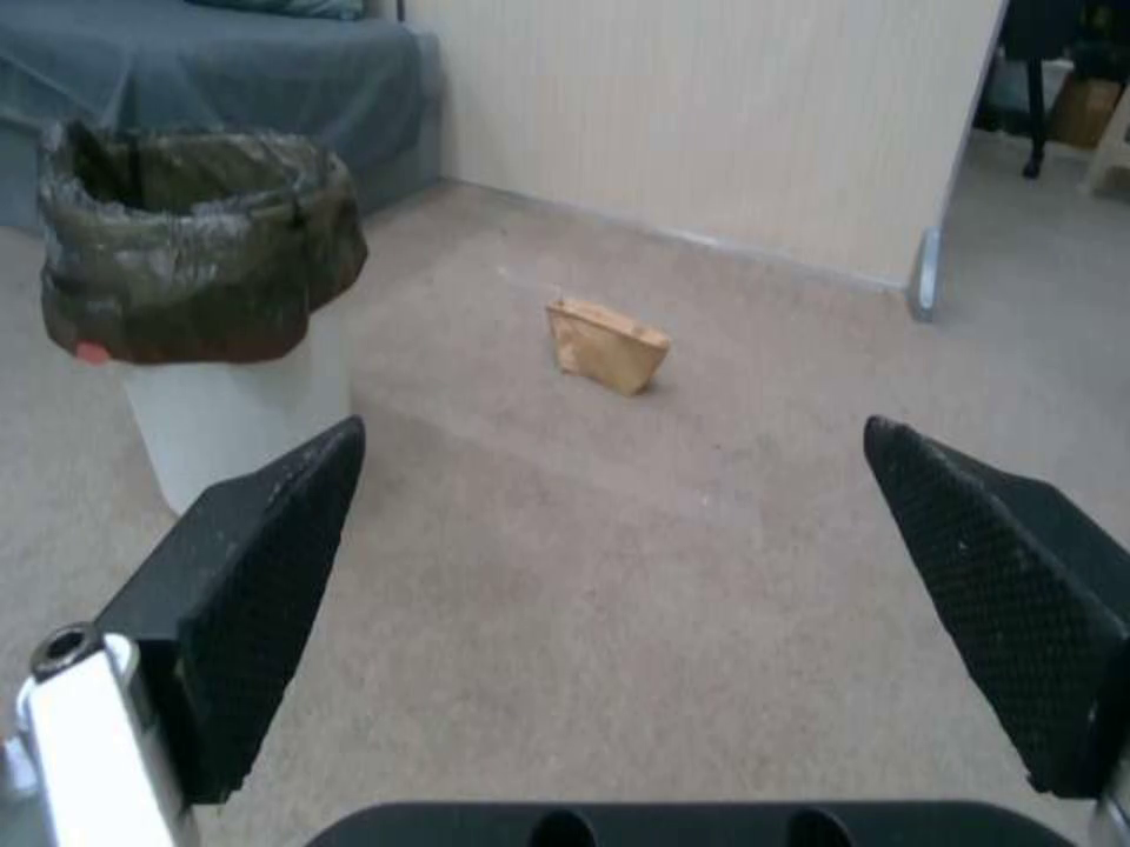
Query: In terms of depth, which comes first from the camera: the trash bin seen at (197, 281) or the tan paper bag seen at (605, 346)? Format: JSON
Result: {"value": "trash bin"}
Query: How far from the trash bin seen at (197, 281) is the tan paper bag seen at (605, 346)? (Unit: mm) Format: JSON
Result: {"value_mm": 541}
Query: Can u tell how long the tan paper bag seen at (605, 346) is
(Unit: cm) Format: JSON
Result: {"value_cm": 18.5}
